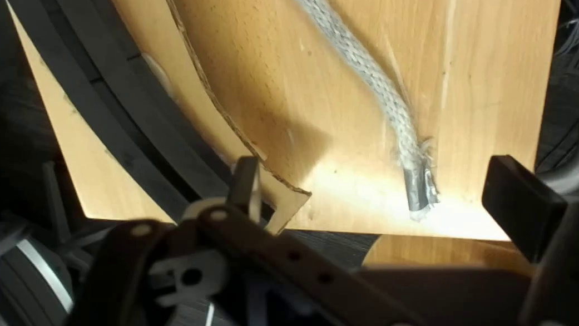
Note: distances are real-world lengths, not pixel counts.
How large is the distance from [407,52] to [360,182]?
0.407ft

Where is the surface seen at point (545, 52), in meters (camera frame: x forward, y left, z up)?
(0.305, -0.197, 0.085)

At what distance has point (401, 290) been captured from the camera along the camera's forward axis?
83mm

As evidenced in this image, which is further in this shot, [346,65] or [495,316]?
[346,65]

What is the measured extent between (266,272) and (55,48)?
319 mm

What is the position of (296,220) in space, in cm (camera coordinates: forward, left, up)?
(41.1, -0.7, -5.7)

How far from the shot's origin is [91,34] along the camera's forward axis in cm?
31.9

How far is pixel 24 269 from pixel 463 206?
6.002ft

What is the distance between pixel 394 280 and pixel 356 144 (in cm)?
28.4

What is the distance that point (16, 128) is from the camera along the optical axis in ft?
5.546

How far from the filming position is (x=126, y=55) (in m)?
0.322

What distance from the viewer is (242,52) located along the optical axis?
36.2 cm

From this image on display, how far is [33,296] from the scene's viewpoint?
1.684 m

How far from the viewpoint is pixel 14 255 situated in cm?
167.5

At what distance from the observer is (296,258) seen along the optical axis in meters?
0.089

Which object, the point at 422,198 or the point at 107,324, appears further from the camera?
the point at 422,198

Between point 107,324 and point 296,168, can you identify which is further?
point 296,168
